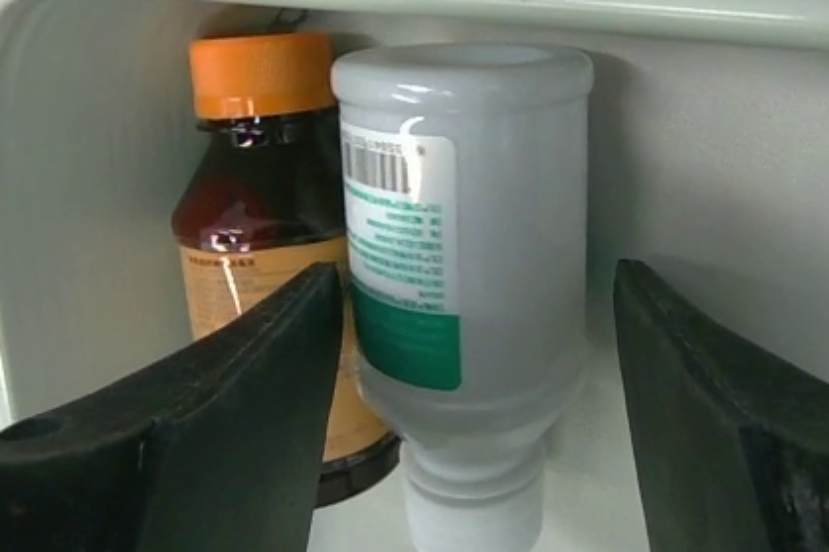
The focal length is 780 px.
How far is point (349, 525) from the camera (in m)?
0.229
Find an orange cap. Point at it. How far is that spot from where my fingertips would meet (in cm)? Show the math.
Where the fingertips would meet: pixel (476, 279), depth: about 14.9 cm
Orange cap: pixel (262, 74), depth: about 15.1 cm
Forward = object depth - fingertip depth = 15.1 - 14.9 = 0.2 cm
Right of the fingertips: about -4.2 cm
Down from the fingertips: about -4.0 cm
Distance = sqrt(forward^2 + right^2 + down^2) = sqrt(0.2^2 + (-4.2)^2 + (-4.0)^2) = 5.8 cm
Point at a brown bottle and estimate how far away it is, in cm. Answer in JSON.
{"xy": [258, 216], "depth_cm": 15.2}
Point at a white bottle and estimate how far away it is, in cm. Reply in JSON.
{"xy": [460, 133], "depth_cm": 11.9}
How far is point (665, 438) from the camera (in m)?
0.100
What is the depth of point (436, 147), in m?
0.120
